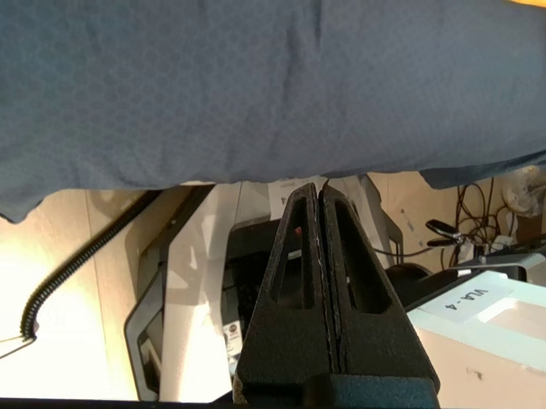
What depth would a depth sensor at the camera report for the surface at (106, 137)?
The scene depth at the surface at (106, 137) is 20.4 centimetres.

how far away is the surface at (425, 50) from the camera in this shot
As far as I can tell, the surface at (425, 50) is 27.5 centimetres from the camera.

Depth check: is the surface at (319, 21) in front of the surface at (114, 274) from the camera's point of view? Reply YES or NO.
YES

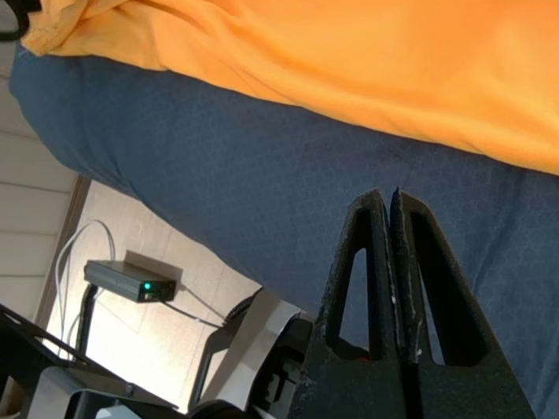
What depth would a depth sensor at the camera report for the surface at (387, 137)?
The scene depth at the surface at (387, 137) is 28.2 centimetres.

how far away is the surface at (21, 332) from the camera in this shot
As far as I can tell, the surface at (21, 332) is 55.6 centimetres from the camera.

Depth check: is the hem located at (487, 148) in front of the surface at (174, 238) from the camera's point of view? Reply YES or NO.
YES

